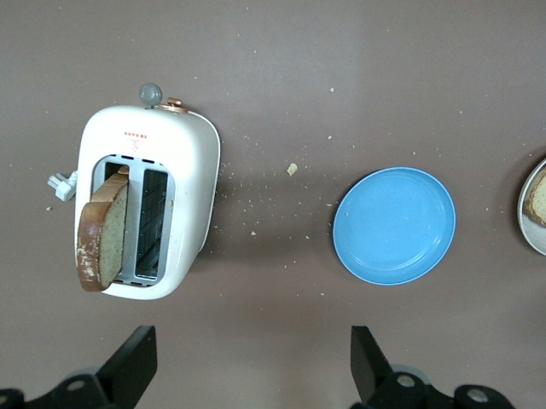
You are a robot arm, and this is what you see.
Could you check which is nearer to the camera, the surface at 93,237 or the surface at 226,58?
surface at 93,237
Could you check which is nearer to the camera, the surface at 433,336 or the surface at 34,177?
surface at 34,177
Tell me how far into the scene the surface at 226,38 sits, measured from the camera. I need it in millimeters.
467
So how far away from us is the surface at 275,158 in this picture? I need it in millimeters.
513
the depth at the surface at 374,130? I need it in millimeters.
507
